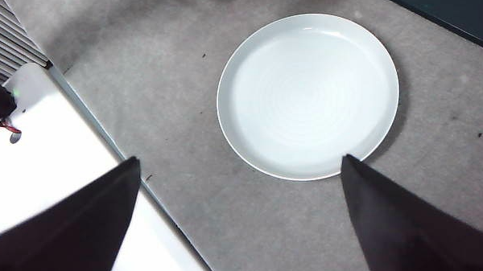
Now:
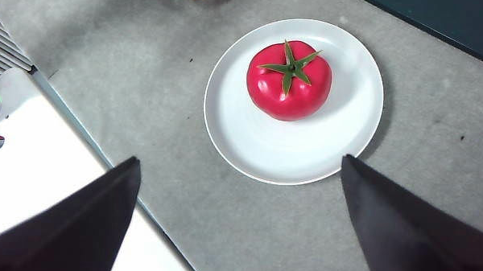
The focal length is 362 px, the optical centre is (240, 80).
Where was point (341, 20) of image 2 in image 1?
[356, 14]
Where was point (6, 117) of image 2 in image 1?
[23, 111]
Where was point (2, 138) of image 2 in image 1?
[19, 132]
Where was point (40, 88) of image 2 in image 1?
[56, 82]
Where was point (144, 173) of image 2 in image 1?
[156, 167]
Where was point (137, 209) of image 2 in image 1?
[149, 203]
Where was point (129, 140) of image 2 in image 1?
[142, 134]
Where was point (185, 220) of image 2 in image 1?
[198, 214]
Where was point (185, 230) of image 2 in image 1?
[198, 224]
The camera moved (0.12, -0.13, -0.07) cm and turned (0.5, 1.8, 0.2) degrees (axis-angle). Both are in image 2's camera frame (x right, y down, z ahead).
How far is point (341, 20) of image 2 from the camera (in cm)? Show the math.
In image 1: (356, 14)
Lens distortion: small
Without the rotation = (356, 14) rotated by (-0.5, -1.8, -0.2) degrees = (343, 17)
Disparity in y = 17 - 20 = -3 px, too small to triangulate
Depth: about 41.5 cm
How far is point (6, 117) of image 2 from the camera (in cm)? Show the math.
In image 1: (23, 111)
Lens distortion: small
Without the rotation = (23, 111) rotated by (-0.5, -1.8, -0.2) degrees = (7, 116)
Disparity in x = 7 - 6 = 1 px, too small to triangulate
Depth: about 51.2 cm
